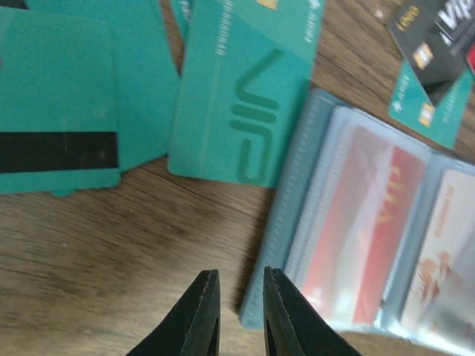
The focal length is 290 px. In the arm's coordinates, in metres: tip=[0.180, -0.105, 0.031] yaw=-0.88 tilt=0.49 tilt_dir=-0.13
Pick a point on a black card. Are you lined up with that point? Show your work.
Black card: pixel (433, 31)
Going straight down, the gripper lands at: (218, 258)
Error right in the picture ≈ 0.117 m
Error up in the picture ≈ 0.103 m
Picture right, in the arm's axes = (cos(yaw), sin(yaw)) = (cos(-0.88), sin(-0.88)) = (0.637, -0.771)
Picture up, in the arm's axes = (-sin(yaw), cos(yaw)) = (0.771, 0.637)
Move = error right * picture right + error up * picture up = 0.117 * (0.637, -0.771) + 0.103 * (0.771, 0.637) = (0.154, -0.025) m
Target = tip + move = (0.180, -0.105) + (0.154, -0.025) = (0.334, -0.130) m
Distance to move = sqrt(0.154^2 + (-0.025)^2) = 0.156 m
Lined up (within 0.02 m)? 0.156 >= 0.02, so no
